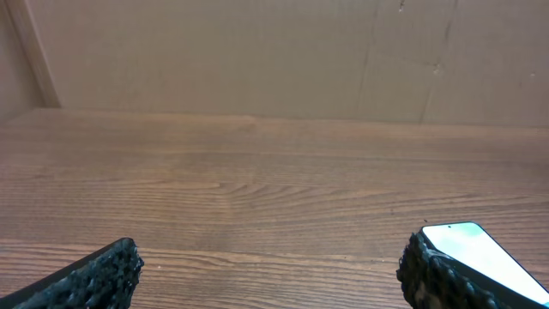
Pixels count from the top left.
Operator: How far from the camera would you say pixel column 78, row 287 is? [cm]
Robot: 6.7cm.
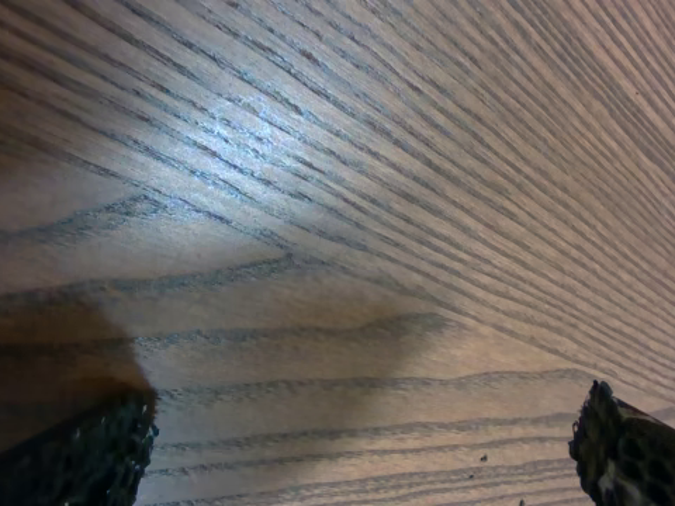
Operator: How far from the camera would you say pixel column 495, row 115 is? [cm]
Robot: 12.5cm.
